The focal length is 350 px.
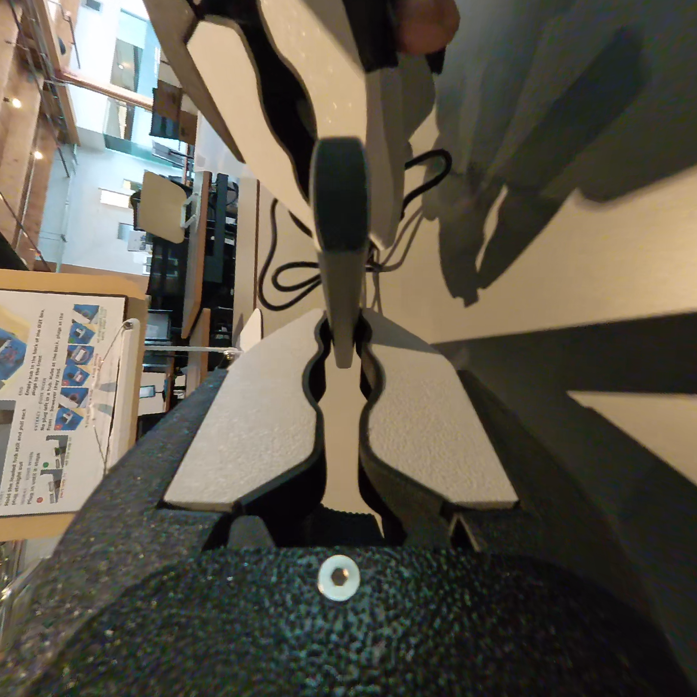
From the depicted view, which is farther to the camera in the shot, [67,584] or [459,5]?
[459,5]

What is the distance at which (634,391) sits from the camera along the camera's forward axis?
101mm

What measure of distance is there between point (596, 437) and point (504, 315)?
5.3cm

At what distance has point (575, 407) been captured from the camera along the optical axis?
115mm

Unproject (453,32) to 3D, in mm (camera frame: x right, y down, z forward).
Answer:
(29, -87, 95)

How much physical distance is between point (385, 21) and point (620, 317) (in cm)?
10.6

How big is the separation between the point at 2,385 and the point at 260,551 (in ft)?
1.885

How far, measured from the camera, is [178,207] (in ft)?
6.226

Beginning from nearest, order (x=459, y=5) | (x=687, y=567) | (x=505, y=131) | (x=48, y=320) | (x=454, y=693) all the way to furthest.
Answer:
(x=454, y=693) → (x=687, y=567) → (x=505, y=131) → (x=459, y=5) → (x=48, y=320)

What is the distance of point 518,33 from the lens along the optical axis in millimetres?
144

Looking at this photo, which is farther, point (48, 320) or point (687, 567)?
point (48, 320)

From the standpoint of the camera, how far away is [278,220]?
0.442 m

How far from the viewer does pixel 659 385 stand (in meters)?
0.097

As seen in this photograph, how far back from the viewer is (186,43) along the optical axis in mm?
119

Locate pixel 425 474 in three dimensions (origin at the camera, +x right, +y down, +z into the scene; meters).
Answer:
(0.015, 0.024, 0.068)

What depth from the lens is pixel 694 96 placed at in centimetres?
9.4

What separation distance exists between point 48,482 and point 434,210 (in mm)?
544
